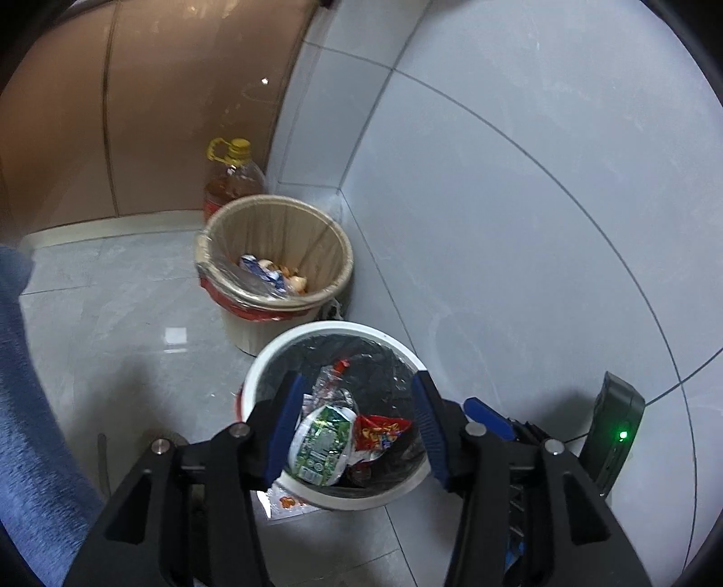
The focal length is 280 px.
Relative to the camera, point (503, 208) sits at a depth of 25.5 centimetres.
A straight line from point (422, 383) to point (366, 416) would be 32.3 centimetres long.
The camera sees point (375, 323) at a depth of 51.3 centimetres.
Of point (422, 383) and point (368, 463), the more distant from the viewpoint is point (368, 463).
